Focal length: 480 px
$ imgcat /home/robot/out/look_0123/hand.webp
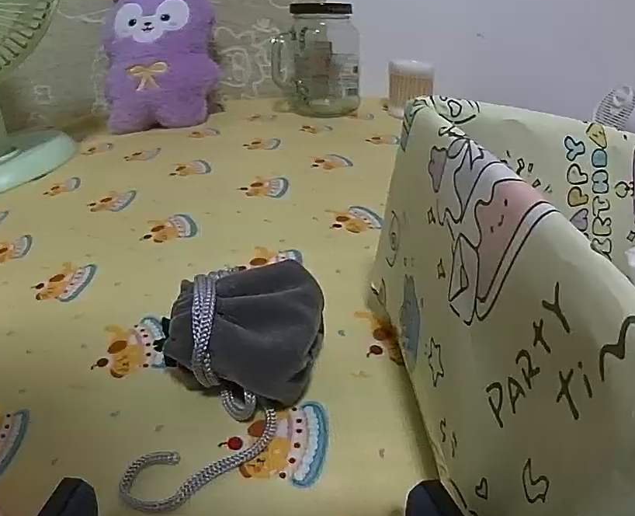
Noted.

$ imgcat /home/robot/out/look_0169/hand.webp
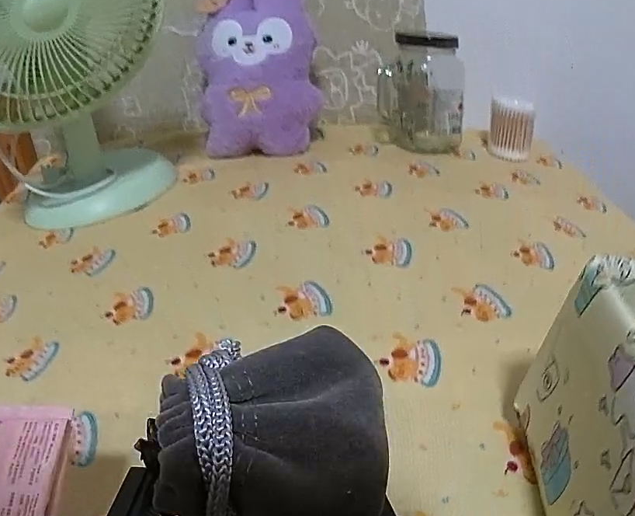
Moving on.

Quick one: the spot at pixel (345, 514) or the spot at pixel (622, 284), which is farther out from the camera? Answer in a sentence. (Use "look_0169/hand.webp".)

Measured from the camera, the farther of the spot at pixel (622, 284) and the spot at pixel (345, 514) is the spot at pixel (622, 284).

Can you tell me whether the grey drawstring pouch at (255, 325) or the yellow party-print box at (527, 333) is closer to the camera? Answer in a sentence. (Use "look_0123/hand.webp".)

Comparing how far the grey drawstring pouch at (255, 325) and the yellow party-print box at (527, 333) are from the camera, the nearer is the yellow party-print box.

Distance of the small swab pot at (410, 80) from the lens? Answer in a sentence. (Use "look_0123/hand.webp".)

The range from the camera to the small swab pot at (410, 80) is 54.7cm.

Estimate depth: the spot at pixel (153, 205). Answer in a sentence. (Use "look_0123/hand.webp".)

The distance between the lens and the spot at pixel (153, 205) is 32.8cm.

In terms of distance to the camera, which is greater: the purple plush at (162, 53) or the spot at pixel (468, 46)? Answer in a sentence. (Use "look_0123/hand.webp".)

Of the purple plush at (162, 53) and the spot at pixel (468, 46), the one sitting further away is the spot at pixel (468, 46).

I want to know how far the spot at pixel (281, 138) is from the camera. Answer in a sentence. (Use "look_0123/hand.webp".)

From the lens, the spot at pixel (281, 138) is about 47.3cm away.

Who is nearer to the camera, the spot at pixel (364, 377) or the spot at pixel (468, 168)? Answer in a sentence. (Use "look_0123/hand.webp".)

Of the spot at pixel (364, 377) and the spot at pixel (468, 168), the lower depth value goes to the spot at pixel (468, 168).

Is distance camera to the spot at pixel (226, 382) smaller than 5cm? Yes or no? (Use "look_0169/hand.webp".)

No.

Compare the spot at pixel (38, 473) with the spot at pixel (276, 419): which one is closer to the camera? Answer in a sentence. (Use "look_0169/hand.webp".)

Comparing the spot at pixel (38, 473) and the spot at pixel (276, 419), the smaller distance from the camera belongs to the spot at pixel (276, 419).

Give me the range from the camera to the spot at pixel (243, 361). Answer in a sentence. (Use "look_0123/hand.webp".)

Judging by eye, the spot at pixel (243, 361) is 15.5cm from the camera.

